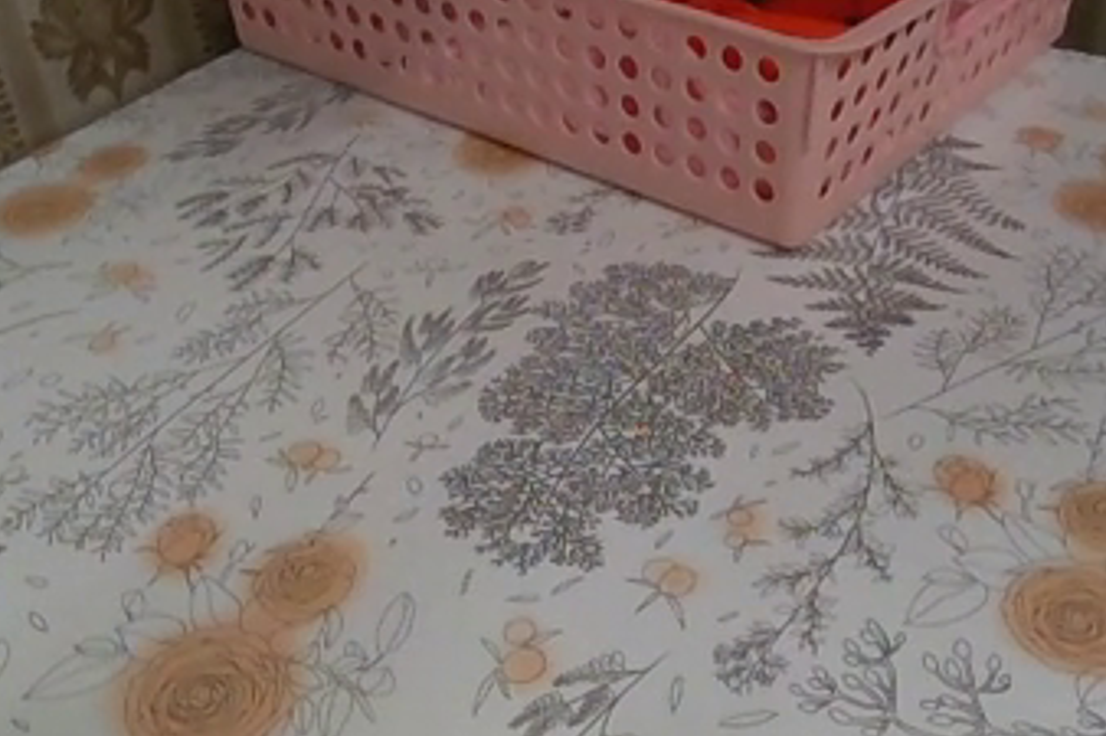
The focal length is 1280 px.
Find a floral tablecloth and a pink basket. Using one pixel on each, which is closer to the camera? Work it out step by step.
Floral tablecloth: pixel (548, 649), depth ≈ 32.0 cm
Pink basket: pixel (642, 70), depth ≈ 45.7 cm
Comparison: 32.0 < 45.7
Closer to the camera: floral tablecloth
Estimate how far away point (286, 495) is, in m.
0.366
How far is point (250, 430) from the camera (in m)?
0.388
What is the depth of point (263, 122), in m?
0.546
